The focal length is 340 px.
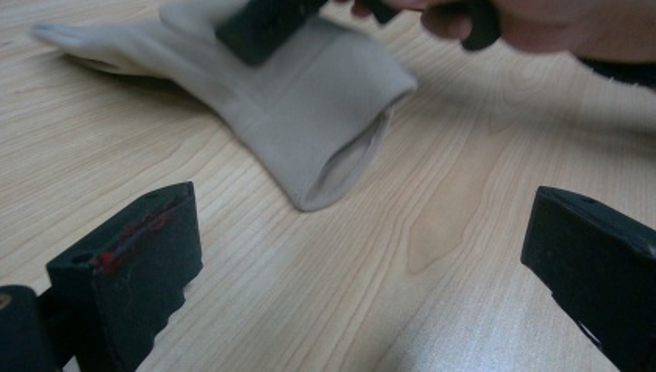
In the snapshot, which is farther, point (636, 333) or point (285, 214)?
point (285, 214)

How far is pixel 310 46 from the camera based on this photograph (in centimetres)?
18.3

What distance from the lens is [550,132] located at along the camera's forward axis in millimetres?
235

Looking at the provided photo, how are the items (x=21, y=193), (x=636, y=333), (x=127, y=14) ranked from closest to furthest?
(x=636, y=333), (x=21, y=193), (x=127, y=14)

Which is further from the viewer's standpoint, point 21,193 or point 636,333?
point 21,193

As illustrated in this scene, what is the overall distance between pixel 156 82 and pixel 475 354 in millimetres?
225

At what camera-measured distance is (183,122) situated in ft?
0.623

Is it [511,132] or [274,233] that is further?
[511,132]

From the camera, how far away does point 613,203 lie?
0.630ft

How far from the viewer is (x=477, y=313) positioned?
0.135 metres

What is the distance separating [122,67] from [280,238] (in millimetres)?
150

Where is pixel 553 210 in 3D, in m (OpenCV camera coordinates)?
(0.054, 0.006, 0.080)

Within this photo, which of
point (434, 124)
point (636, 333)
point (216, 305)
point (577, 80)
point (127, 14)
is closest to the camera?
point (636, 333)

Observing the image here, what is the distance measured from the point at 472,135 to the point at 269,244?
152 mm

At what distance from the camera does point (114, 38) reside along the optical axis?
0.193 m

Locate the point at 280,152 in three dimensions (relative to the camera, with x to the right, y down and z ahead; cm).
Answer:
(-2.5, -1.8, 17.9)

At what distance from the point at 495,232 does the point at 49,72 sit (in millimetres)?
271

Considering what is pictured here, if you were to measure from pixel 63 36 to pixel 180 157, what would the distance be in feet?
0.401

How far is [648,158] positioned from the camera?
8.99 inches

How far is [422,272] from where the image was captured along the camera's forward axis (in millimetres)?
145

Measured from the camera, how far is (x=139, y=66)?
0.197 m

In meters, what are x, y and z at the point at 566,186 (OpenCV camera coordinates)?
(0.139, 0.000, 0.196)

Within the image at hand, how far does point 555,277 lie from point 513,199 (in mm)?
114
